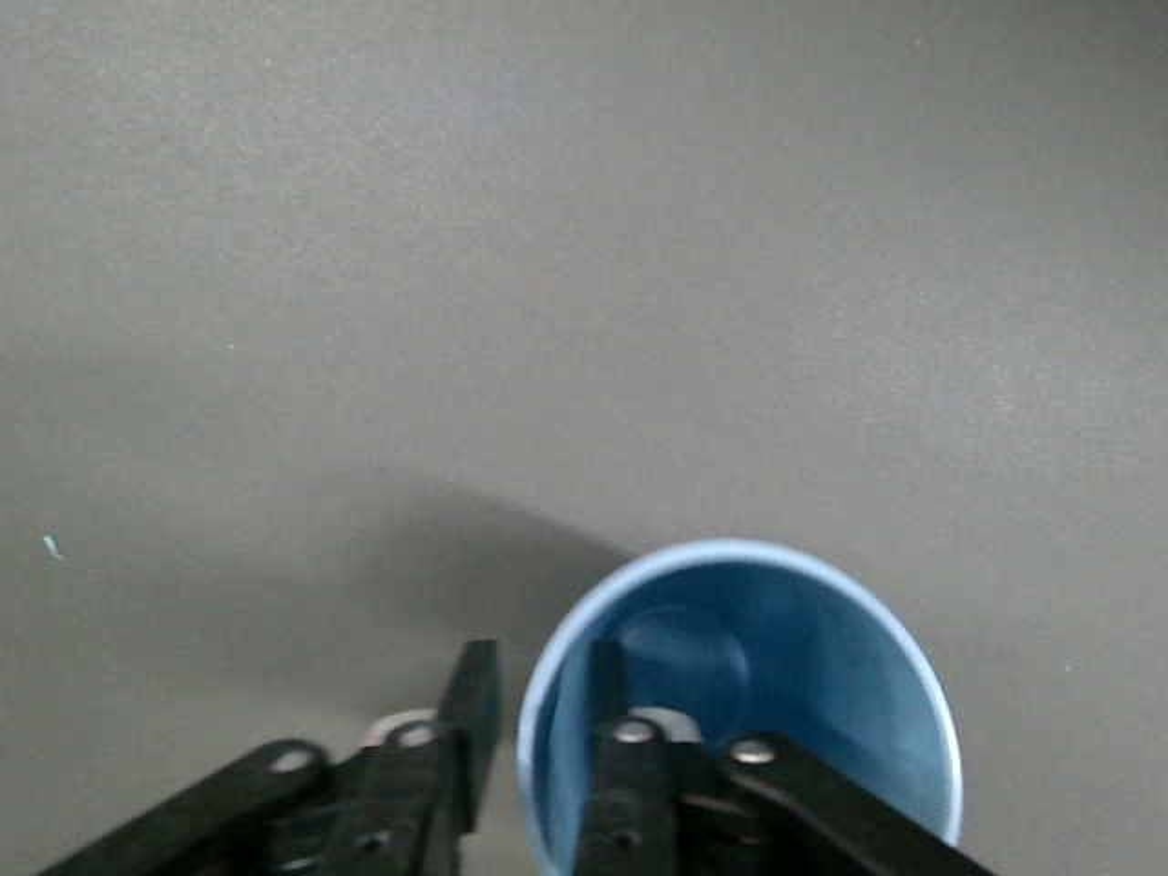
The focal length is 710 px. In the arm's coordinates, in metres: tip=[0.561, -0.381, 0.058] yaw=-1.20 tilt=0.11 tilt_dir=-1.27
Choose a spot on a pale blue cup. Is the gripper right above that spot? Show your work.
Pale blue cup: pixel (749, 637)
Going straight down, the gripper lands at: (545, 713)
Gap right in the image ≈ 0.061 m
Gap up in the image ≈ 0.000 m
Image right, in the arm's axes = (cos(yaw), sin(yaw)) = (cos(-1.20), sin(-1.20)) = (0.362, -0.932)
Image up, in the arm's axes = (-sin(yaw), cos(yaw)) = (0.932, 0.362)
Move = gap right × image right + gap up × image up = 0.061 × (0.362, -0.932) + 0.000 × (0.932, 0.362) = (0.022, -0.057) m
Target = tip + move = (0.561, -0.381) + (0.022, -0.057) = (0.583, -0.438) m
Length of the move = √(0.022² + (-0.057)²) = 0.061 m
Lined up (within 0.02 m)? 0.061 ≥ 0.02, so no
